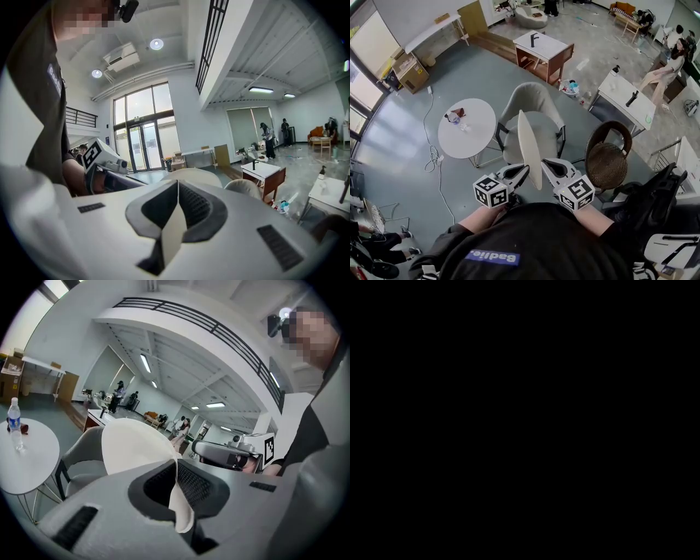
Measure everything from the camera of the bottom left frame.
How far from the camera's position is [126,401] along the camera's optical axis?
4.656 m

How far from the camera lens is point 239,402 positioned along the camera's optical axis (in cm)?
231.5

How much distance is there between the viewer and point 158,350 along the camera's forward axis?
2101mm

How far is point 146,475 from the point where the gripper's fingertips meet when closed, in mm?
56

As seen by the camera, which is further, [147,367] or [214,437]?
[214,437]

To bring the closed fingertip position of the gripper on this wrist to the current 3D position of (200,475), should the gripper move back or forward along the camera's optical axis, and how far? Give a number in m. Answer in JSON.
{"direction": "back", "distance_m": 0.044}

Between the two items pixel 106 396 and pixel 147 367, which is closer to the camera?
pixel 147 367

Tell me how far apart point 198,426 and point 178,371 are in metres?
3.161

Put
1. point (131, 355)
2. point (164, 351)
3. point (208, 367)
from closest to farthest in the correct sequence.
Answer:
point (208, 367)
point (164, 351)
point (131, 355)

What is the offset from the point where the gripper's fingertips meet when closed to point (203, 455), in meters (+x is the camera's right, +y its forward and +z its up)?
(0.040, 0.020, -0.009)

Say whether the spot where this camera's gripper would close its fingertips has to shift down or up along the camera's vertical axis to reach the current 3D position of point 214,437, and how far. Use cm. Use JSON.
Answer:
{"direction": "down", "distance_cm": 111.0}

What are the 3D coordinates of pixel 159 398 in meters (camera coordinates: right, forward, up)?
(-0.881, 4.798, 1.213)

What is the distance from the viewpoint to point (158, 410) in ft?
15.898

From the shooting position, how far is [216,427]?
467.0 cm

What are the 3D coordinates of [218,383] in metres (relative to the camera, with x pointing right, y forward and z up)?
(1.299, 2.153, 1.032)

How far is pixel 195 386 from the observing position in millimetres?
3217

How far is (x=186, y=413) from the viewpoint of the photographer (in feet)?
15.868

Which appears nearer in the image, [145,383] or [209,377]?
[209,377]

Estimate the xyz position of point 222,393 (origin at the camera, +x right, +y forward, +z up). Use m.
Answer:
(1.614, 2.488, 0.850)

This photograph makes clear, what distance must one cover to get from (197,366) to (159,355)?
1.383m

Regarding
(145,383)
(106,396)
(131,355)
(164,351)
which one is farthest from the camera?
(145,383)

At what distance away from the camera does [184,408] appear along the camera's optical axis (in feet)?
15.812

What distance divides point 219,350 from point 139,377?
4.791 m

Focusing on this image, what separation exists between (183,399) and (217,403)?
7.434 feet

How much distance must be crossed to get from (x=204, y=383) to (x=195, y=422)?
8.803 ft

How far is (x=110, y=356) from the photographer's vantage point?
260.5 centimetres

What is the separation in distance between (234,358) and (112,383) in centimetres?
528.7
